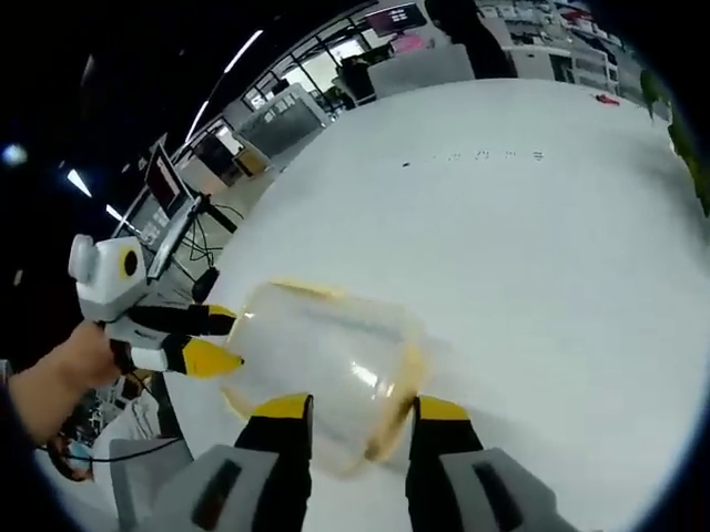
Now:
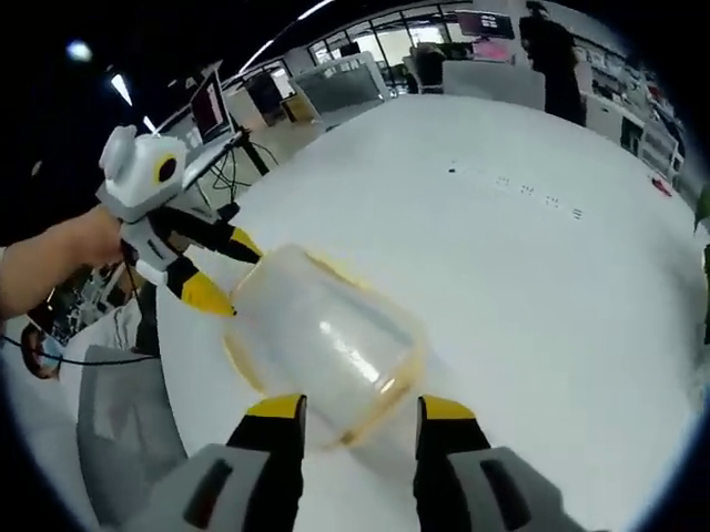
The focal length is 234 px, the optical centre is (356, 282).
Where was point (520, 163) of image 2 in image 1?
[467, 133]
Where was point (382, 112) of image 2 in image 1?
[325, 137]
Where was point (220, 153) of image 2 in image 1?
[186, 223]
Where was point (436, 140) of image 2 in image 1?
[381, 143]
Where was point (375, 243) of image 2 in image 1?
[351, 260]
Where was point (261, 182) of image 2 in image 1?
[232, 240]
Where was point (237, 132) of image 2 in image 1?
[196, 198]
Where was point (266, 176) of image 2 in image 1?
[236, 233]
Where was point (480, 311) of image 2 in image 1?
[477, 287]
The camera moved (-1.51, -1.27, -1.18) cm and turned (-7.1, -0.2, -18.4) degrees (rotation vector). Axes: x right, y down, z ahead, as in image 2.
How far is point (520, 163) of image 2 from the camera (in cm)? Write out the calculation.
Match in image 1: (467, 133)
Lens distortion: too large to triangulate
Estimated depth ≈ 29.5 cm
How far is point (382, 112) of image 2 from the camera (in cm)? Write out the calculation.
Match in image 1: (325, 137)
Lens distortion: too large to triangulate
Estimated depth ≈ 64.1 cm
